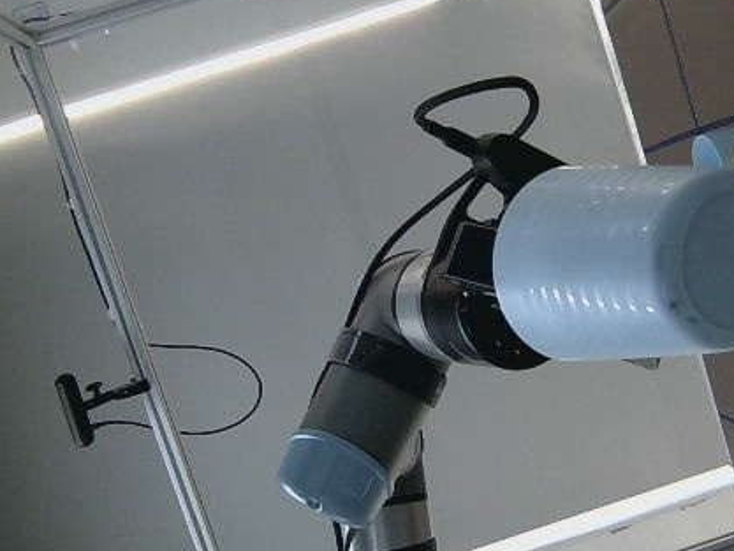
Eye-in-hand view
Query: Let me know the depth of the point at (648, 213). (Unit: m)
Result: Approximately 0.28 m
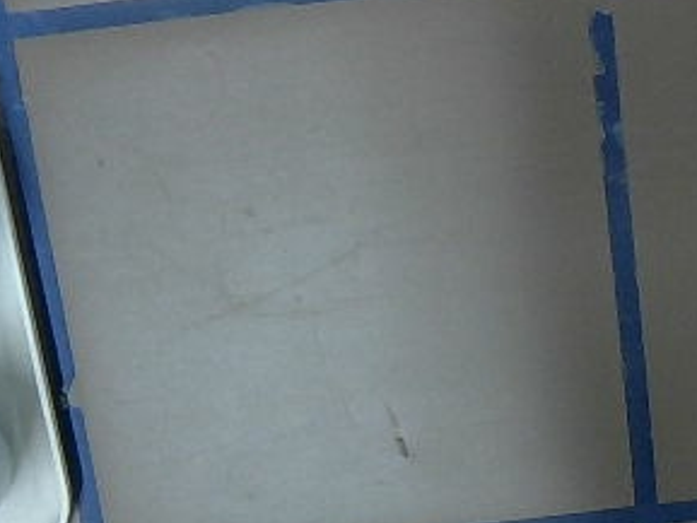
Query: Let me know the depth of the point at (633, 215). (Unit: m)
Result: Approximately 0.46 m
